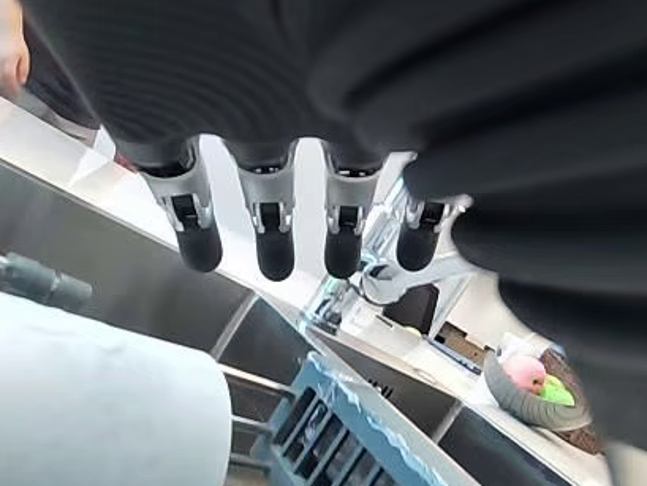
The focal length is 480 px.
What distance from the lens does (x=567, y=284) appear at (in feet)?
0.193

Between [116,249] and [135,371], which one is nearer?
[135,371]

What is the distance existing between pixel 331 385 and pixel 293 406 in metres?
0.033

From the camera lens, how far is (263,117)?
8.2 centimetres

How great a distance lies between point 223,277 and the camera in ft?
1.417

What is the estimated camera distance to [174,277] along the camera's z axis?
0.403 metres

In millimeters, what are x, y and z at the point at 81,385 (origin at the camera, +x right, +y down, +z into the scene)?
(-61, 36, 122)

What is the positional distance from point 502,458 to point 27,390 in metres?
0.541

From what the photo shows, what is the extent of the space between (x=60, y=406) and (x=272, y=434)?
0.686 ft

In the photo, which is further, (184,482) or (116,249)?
(116,249)

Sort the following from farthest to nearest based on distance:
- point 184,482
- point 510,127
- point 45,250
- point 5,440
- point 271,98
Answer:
point 45,250 → point 184,482 → point 5,440 → point 271,98 → point 510,127

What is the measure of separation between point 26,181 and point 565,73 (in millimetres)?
355

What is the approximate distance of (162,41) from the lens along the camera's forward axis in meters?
0.064

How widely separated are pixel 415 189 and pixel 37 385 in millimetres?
102

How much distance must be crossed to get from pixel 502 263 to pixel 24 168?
347mm

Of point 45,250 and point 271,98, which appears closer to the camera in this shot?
point 271,98

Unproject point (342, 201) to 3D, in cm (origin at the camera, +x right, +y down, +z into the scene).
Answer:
(0.6, -1.3, 15.1)

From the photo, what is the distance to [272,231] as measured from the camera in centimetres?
16.4

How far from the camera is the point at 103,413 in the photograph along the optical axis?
0.122 metres

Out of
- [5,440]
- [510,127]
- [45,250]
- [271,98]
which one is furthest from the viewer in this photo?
[45,250]

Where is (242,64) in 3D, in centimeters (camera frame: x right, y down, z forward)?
(-1.1, -2.4, 6.8)

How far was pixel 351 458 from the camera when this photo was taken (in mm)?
256

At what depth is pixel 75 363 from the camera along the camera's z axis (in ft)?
0.409
